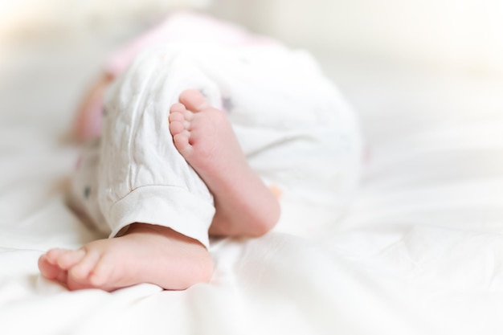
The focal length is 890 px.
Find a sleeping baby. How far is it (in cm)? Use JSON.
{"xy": [198, 153], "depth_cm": 46.7}
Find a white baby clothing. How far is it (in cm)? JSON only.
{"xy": [257, 115], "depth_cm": 53.8}
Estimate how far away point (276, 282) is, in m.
0.44
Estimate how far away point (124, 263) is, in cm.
43.6
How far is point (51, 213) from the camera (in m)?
0.55
